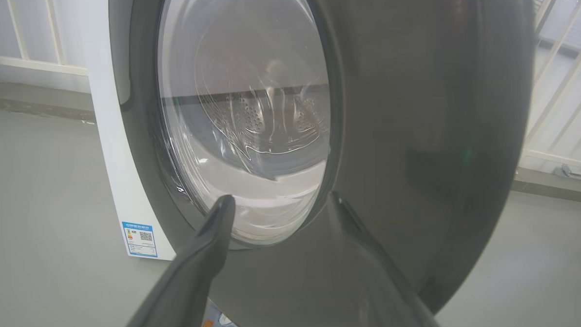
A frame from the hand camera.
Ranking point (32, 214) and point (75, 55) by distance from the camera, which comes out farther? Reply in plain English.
Farther: point (75, 55)
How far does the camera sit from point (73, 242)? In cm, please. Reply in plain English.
Somewhere near 60.3 centimeters.
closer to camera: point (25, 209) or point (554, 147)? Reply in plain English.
Looks like point (25, 209).
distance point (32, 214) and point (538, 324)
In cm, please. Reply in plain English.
Just about 152.1 centimeters.
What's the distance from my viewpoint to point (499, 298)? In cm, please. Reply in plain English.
About 69.7 centimeters.
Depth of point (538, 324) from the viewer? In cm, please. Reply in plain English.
I'd estimate 62.8 centimeters.
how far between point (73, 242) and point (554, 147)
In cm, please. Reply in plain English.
Somewhere around 234.9 centimeters.
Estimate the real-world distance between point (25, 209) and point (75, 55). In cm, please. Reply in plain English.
Around 89.6 centimeters.
